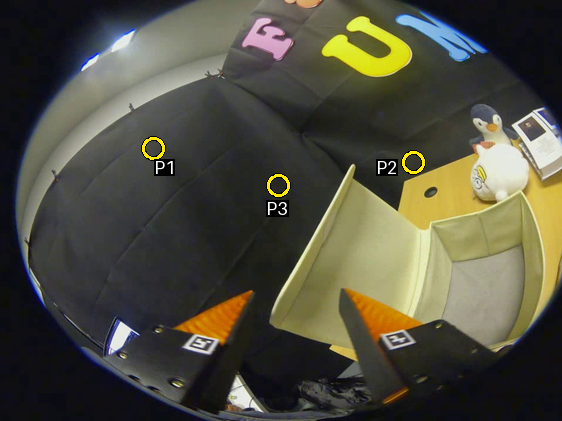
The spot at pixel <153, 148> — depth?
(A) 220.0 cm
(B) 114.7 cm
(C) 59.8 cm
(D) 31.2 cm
(C) 59.8 cm
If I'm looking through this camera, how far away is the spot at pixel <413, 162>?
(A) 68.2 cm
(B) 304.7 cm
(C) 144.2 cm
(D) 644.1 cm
(A) 68.2 cm
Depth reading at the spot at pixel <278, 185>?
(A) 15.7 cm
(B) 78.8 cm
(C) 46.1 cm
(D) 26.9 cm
(B) 78.8 cm
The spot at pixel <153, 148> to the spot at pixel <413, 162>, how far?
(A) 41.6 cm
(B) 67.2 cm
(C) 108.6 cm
(C) 108.6 cm
